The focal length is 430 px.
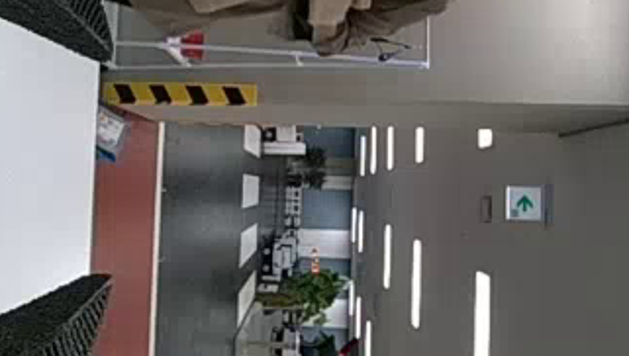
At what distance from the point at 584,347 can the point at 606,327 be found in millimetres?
250

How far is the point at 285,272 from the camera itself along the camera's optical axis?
9.656 m

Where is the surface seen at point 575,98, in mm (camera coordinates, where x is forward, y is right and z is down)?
(2050, 1205, -371)

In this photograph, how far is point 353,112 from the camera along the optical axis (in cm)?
231.8

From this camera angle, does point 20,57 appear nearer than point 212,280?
Yes

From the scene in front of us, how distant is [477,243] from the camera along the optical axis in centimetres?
421.8

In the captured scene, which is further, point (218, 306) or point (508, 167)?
point (218, 306)

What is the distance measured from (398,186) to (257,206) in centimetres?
274.8

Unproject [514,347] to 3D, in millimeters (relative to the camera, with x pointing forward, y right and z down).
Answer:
(3435, 1538, 1312)

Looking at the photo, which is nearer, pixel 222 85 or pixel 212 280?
pixel 222 85

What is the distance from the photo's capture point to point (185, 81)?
2051 mm

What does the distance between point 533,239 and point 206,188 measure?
9.837 feet

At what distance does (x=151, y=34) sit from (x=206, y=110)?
1.572 ft

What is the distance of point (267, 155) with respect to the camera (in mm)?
10055

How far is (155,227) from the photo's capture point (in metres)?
2.948

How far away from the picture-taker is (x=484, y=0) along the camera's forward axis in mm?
2060

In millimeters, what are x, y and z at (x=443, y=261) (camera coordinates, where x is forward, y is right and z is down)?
(5245, 1535, 995)

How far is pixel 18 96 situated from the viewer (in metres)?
0.386

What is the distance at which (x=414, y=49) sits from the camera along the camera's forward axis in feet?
6.704

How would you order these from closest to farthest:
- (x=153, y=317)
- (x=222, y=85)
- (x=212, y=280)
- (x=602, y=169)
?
1. (x=222, y=85)
2. (x=602, y=169)
3. (x=153, y=317)
4. (x=212, y=280)

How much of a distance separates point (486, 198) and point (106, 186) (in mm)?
3242

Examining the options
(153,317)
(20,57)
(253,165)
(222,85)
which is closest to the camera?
(20,57)

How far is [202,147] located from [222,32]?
229.6 cm
